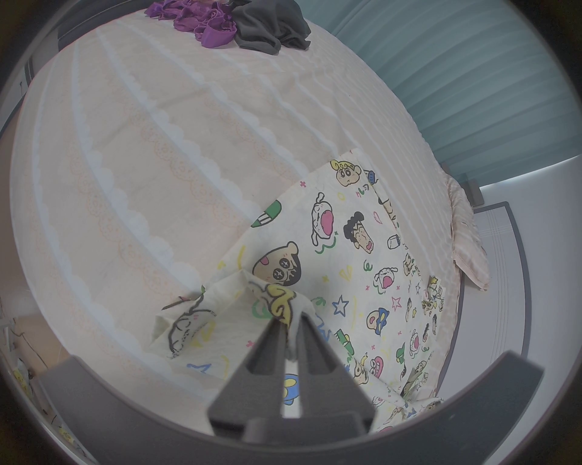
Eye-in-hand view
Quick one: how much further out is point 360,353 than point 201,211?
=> About 46 millimeters
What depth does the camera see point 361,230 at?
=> About 201 millimeters
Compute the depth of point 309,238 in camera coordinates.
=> About 162 millimeters
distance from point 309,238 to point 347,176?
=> About 114 millimeters
